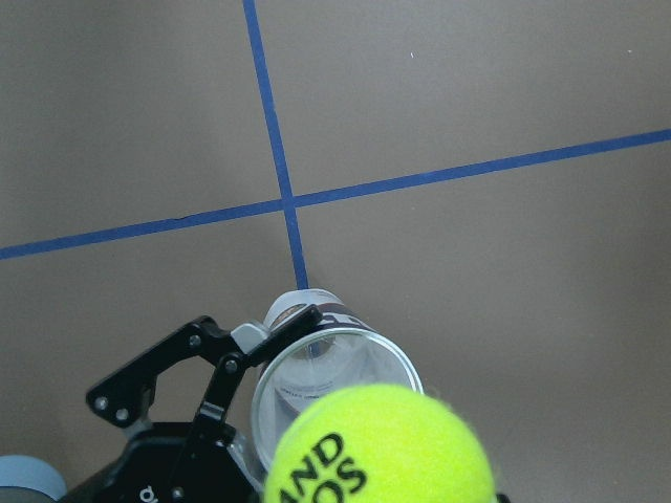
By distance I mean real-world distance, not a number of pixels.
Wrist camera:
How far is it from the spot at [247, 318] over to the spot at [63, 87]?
260 millimeters
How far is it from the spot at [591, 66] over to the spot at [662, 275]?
197 millimeters
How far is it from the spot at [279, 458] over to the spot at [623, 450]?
433 millimeters
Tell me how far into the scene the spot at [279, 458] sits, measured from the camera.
114 millimeters
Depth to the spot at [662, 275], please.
430 millimeters
